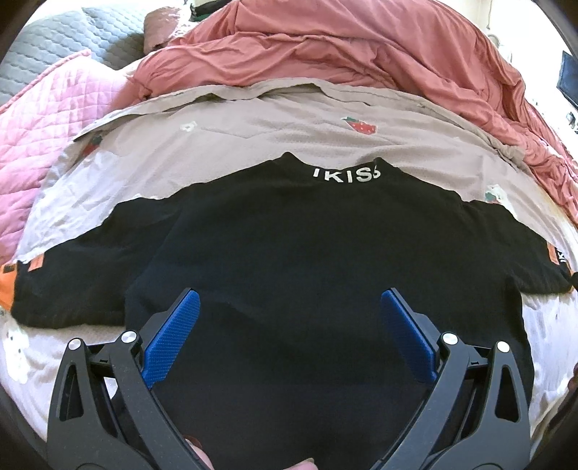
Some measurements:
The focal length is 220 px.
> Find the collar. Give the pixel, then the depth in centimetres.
[344, 174], 26.3 centimeters
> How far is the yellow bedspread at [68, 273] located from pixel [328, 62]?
I don't see a yellow bedspread.
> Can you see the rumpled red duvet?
yes
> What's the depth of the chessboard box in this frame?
I don't see a chessboard box.
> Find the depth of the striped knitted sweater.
I don't see a striped knitted sweater.
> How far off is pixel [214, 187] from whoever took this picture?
24.2 centimeters
